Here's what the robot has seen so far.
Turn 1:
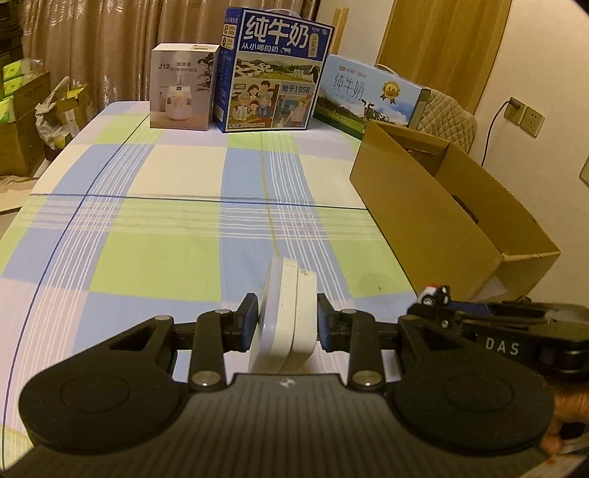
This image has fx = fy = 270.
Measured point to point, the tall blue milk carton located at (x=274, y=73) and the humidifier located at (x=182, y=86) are 19.7 cm apart.
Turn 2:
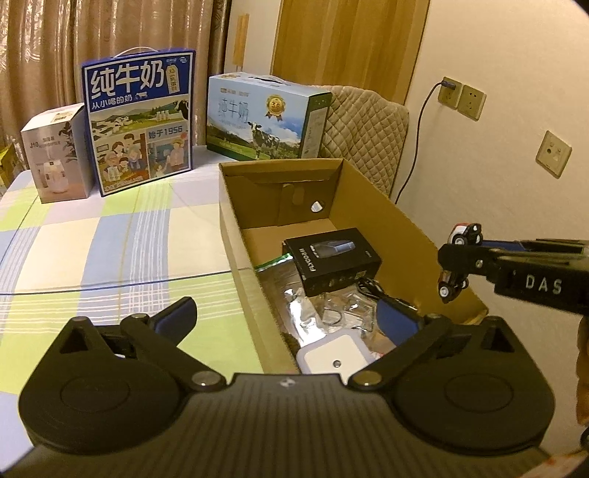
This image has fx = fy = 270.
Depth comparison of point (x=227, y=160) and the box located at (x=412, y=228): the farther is point (x=227, y=160).
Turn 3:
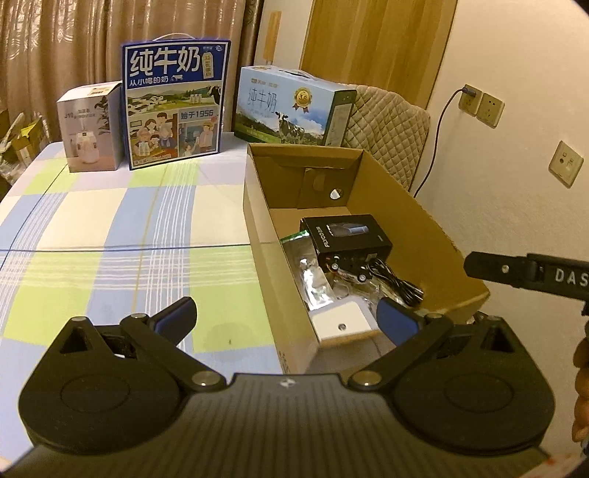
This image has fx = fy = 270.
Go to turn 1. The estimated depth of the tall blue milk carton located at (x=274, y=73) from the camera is 52.1 cm.
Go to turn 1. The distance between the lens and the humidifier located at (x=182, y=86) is 48.1 cm.
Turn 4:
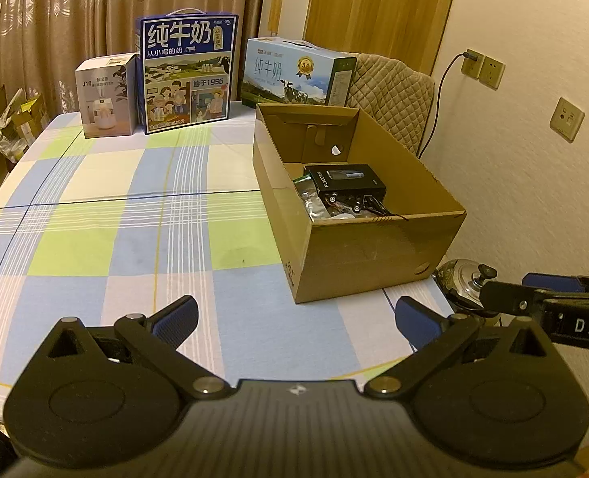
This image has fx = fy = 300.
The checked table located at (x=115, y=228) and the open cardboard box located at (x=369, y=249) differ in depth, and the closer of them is the open cardboard box.
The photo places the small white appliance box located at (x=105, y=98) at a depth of 53.5 cm.
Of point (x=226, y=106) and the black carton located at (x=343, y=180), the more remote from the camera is point (x=226, y=106).
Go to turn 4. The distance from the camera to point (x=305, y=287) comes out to 34.8 cm.
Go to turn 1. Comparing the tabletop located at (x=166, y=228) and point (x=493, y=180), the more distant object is point (x=493, y=180).
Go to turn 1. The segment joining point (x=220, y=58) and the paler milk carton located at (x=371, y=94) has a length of 38.8 cm.
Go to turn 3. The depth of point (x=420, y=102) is 83.4 cm.
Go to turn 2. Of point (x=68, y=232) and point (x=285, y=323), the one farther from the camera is point (x=68, y=232).
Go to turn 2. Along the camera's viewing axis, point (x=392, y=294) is 38.6 cm out.
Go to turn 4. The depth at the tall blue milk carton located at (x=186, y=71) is 58.0 cm.
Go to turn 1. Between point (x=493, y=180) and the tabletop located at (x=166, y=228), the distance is 54.1 cm.
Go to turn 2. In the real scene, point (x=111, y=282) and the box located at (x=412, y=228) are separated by 43.1 cm, point to point.
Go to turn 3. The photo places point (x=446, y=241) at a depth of 30.6 cm.
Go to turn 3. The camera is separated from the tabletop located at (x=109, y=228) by 40.1 cm.
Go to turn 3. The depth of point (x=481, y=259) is 17.3 cm.
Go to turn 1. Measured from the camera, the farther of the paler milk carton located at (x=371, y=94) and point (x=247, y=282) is the paler milk carton located at (x=371, y=94).
